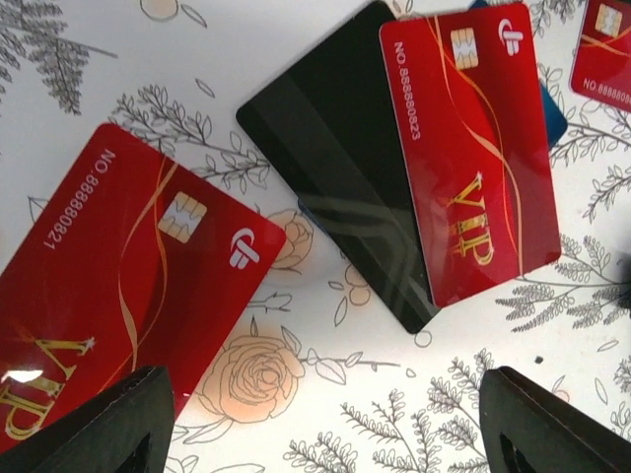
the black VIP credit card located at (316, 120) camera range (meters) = 0.116
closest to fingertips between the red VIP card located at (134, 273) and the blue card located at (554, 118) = red VIP card
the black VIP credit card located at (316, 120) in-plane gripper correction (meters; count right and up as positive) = [-0.003, 0.051]
